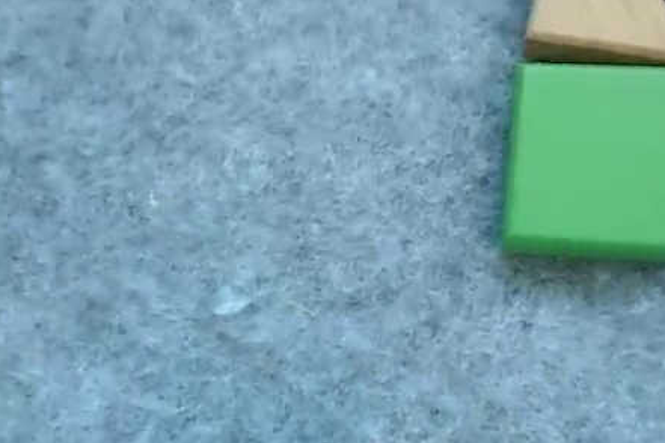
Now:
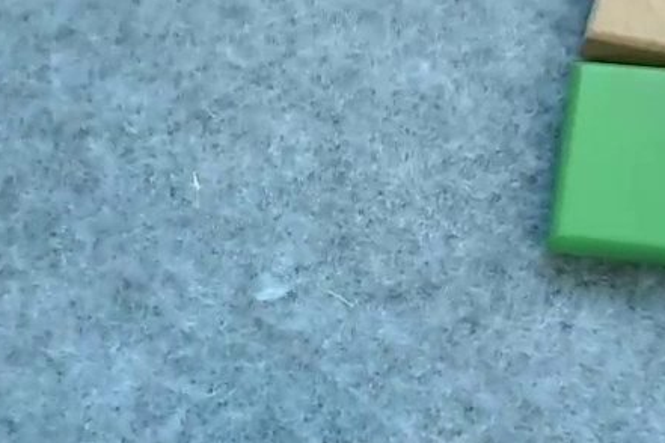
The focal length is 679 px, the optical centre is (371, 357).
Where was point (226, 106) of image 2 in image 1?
[179, 123]
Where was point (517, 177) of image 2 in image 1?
[469, 179]
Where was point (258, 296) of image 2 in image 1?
[218, 310]
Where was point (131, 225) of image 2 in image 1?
[92, 246]
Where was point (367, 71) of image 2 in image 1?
[314, 83]
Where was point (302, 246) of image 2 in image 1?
[262, 258]
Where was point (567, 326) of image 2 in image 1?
[527, 324]
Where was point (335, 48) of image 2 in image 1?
[282, 61]
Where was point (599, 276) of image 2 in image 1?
[556, 273]
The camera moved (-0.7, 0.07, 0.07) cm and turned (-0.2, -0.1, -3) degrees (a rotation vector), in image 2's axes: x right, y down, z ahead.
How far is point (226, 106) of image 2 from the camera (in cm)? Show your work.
Same point in image 1: (179, 123)
Lens distortion: small
Without the rotation = (179, 123) rotated by (0.2, 0.1, 3) degrees = (193, 111)
Parallax in x = 193 - 226 = -33 px
Pixels from centre = 193 - 371 = -178 px
Depth = (focal length · move right - pixels from centre · move ahead) / parallax = (679 · (-0.7) - (-178) · 0.07) / (-33) = (-475.3 - (-12.46)) / (-33) = -462.84 / (-33) = 14.0 cm
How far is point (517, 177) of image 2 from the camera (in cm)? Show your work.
Same point in image 1: (469, 179)
Lens distortion: small
Without the rotation = (469, 179) rotated by (0.2, 0.1, 3) degrees = (480, 182)
Parallax in x = 480 - 517 = -37 px
Pixels from centre = 480 - 371 = 109 px
Depth = (focal length · move right - pixels from centre · move ahead) / parallax = (679 · (-0.7) - 109 · 0.07) / (-37) = (-475.3 - 7.63) / (-37) = -482.93 / (-37) = 13.1 cm
